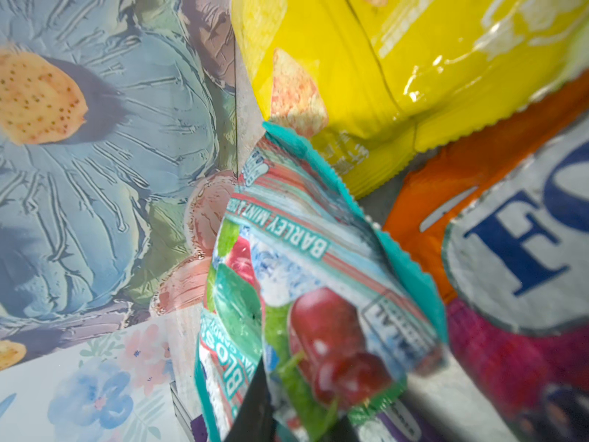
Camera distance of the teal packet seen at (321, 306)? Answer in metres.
0.06 metres
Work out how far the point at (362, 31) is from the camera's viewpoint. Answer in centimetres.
8 centimetres
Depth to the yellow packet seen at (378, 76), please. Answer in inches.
3 inches
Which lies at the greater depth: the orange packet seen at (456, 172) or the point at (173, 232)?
the point at (173, 232)
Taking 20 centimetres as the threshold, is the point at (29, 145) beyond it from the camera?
no
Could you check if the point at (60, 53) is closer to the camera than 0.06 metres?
no
